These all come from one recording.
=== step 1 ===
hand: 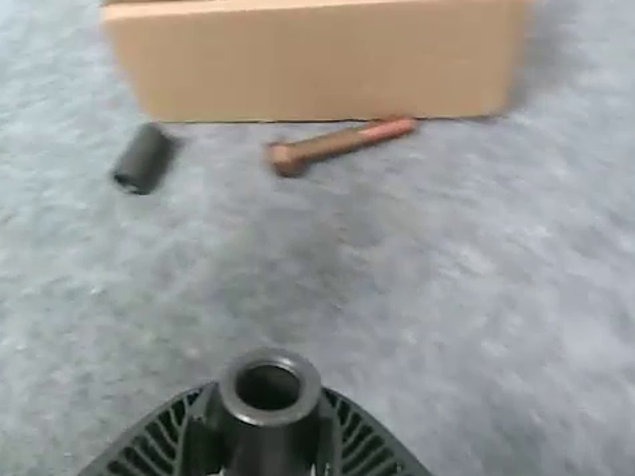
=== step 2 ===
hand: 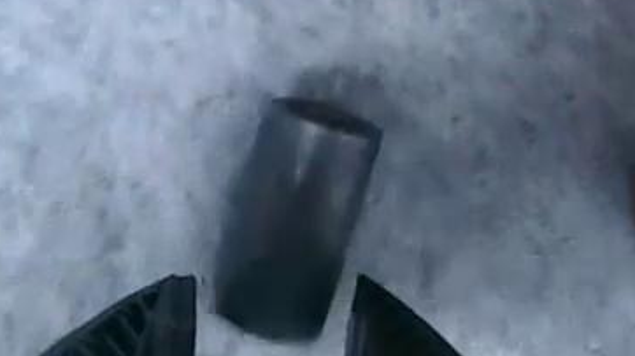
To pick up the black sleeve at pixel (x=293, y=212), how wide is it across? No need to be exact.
Best guess: 2 centimetres.

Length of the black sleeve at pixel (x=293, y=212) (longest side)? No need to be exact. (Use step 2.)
4 centimetres end to end.

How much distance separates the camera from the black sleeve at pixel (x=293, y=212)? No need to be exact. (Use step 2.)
Close to 11 centimetres.

